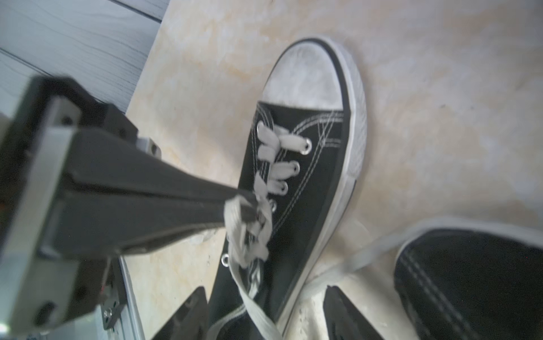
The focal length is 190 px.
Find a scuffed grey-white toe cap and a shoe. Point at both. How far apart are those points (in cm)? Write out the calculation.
Scuffed grey-white toe cap: pixel (302, 85), depth ≈ 13.0 cm
Shoe: pixel (306, 145), depth ≈ 12.5 cm
Offset across the image ≈ 3.9 cm
Depth offset = 13.0 − 12.5 = 0.5 cm
Distance = √(offset across the image² + depth offset²) = √(3.9² + 0.5²) = 3.9 cm
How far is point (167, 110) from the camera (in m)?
0.324
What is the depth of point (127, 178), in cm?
7.2
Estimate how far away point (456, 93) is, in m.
0.108
